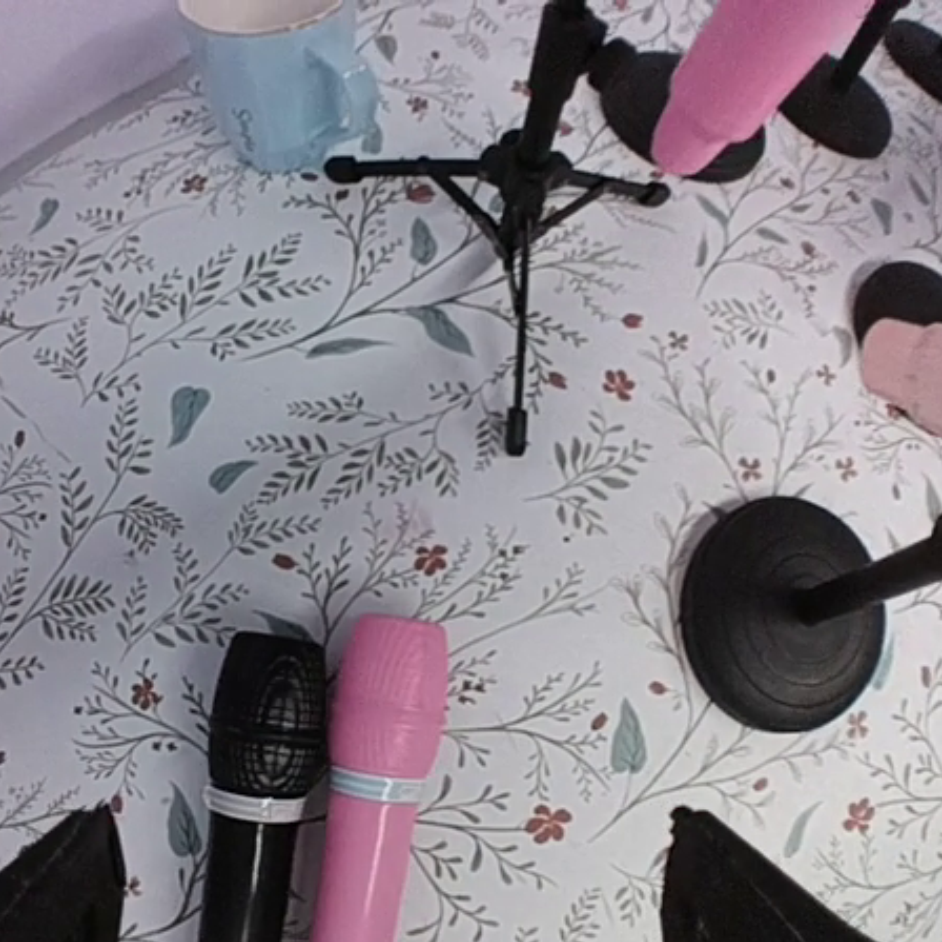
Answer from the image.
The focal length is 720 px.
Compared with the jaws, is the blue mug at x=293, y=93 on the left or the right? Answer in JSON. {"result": "left"}
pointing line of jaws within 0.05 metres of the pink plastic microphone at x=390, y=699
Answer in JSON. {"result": false}
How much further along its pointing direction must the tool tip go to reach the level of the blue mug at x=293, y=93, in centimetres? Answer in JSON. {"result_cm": 29.0}
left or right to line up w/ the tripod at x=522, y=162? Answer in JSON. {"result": "right"}
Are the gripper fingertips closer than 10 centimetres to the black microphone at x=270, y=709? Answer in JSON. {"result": false}
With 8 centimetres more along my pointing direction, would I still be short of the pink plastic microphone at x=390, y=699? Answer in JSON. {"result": true}
